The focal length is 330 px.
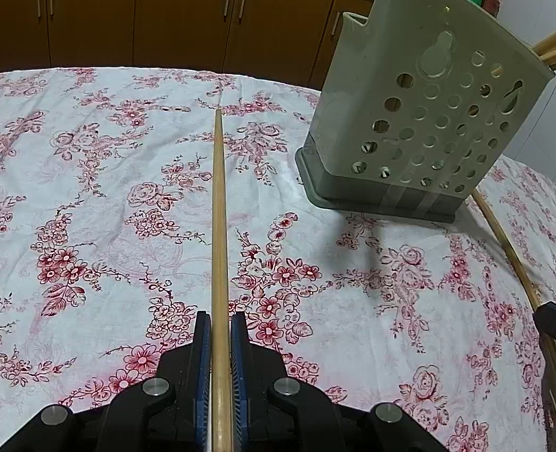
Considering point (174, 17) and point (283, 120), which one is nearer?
point (283, 120)

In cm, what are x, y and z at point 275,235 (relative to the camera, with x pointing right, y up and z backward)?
(-0.1, -0.5, -17.3)

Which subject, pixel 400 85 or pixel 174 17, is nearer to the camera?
pixel 400 85

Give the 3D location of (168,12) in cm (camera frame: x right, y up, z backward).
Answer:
(-38.0, 83.9, -103.0)

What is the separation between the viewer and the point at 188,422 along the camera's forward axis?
2.45 inches

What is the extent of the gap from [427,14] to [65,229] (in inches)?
7.82

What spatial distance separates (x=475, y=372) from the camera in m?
0.149

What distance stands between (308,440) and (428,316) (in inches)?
5.22

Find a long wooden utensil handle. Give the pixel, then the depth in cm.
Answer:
[219,225], 15.6 cm

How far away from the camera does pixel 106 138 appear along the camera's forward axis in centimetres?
19.0

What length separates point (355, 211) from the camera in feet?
0.678

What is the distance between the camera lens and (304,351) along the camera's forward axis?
133 mm

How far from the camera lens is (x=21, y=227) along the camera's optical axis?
0.422 ft

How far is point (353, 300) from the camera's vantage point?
159mm

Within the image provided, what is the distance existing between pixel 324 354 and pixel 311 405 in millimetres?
68

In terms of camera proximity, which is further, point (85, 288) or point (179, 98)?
point (179, 98)

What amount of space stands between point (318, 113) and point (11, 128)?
0.711 ft

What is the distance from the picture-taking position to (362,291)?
164mm

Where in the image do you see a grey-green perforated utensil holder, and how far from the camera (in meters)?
[424,106], 0.156 meters
